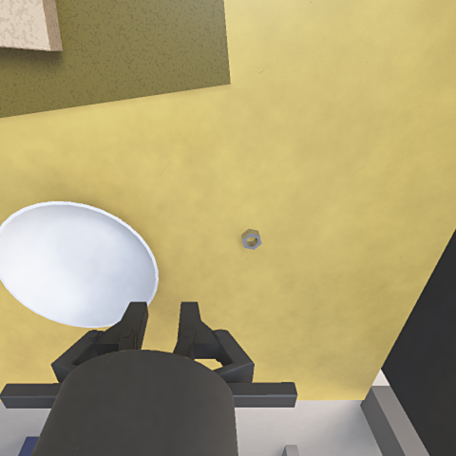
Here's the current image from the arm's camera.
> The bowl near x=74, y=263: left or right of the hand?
Looks like left.
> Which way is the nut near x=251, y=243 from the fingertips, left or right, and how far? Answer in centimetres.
Roughly 7.2 centimetres to the right for the nut near x=251, y=243.
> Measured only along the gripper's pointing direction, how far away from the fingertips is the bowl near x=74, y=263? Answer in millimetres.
154 millimetres forward.
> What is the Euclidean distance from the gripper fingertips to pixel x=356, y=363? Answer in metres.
I'd put it at 0.415 metres.
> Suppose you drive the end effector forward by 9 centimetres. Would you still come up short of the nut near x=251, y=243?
Yes
